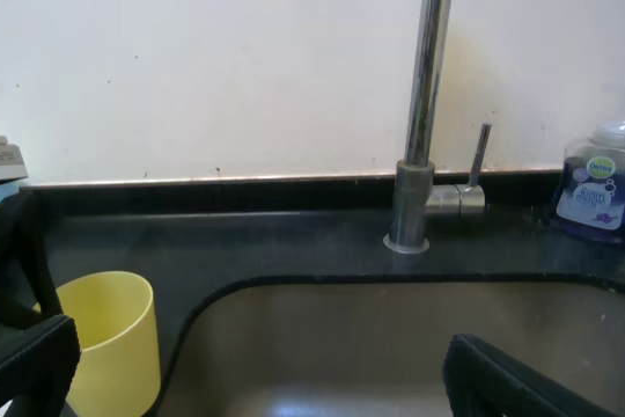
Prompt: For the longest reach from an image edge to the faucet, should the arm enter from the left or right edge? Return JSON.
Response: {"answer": "left"}

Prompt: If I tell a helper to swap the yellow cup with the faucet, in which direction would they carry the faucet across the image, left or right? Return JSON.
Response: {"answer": "left"}

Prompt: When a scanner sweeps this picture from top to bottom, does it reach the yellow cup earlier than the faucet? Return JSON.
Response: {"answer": "no"}

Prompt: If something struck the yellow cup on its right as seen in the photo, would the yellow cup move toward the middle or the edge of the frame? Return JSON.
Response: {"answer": "the edge"}

